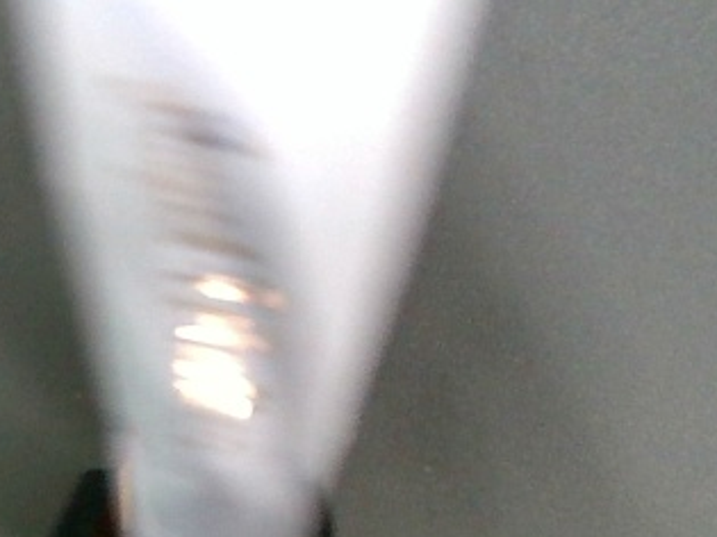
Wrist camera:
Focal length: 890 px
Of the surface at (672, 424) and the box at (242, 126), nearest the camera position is the box at (242, 126).
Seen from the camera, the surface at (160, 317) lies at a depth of 95 millimetres.
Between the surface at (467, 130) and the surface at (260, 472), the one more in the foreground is the surface at (260, 472).
